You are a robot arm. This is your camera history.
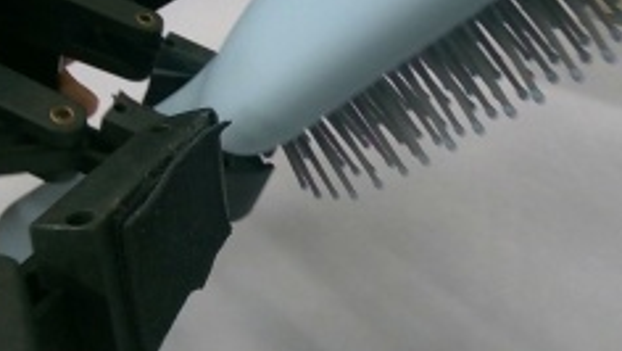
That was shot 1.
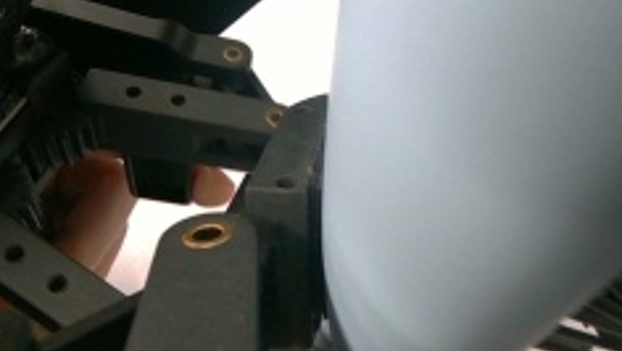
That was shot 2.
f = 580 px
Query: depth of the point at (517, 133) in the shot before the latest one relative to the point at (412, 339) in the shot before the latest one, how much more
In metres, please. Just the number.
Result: 0.041
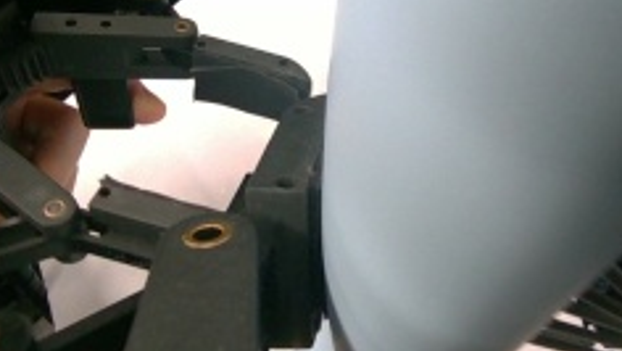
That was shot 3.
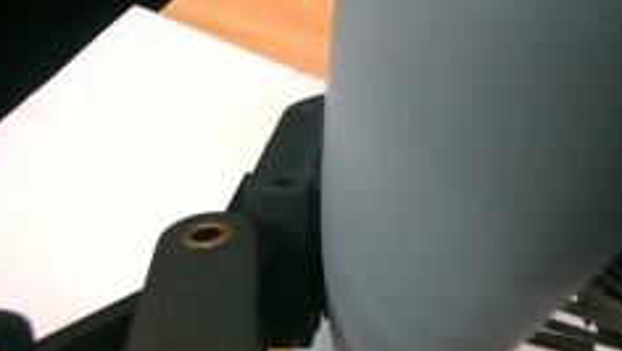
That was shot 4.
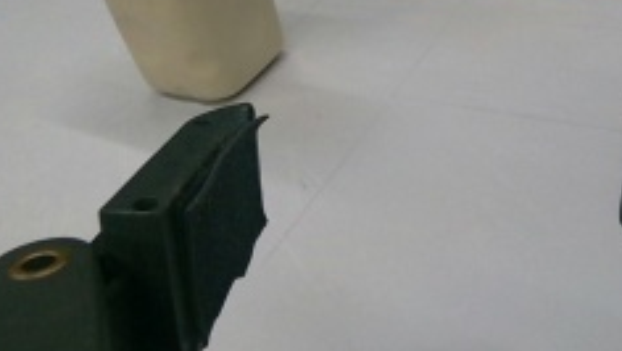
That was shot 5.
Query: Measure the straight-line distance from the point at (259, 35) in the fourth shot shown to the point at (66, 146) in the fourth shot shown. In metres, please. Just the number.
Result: 0.172
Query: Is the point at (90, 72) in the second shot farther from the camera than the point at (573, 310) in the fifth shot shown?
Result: no
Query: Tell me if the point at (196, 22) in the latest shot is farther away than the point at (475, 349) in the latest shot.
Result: yes
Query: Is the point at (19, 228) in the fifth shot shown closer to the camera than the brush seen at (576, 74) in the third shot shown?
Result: no
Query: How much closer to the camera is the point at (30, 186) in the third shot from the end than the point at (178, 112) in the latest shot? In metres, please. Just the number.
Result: 0.235
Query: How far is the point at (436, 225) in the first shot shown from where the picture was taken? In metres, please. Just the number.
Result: 0.197
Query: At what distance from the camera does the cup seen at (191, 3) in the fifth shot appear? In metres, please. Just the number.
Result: 0.332
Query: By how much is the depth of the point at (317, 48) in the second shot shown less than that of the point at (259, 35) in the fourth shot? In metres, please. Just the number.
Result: 0.116
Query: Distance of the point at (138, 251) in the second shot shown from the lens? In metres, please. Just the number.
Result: 0.346
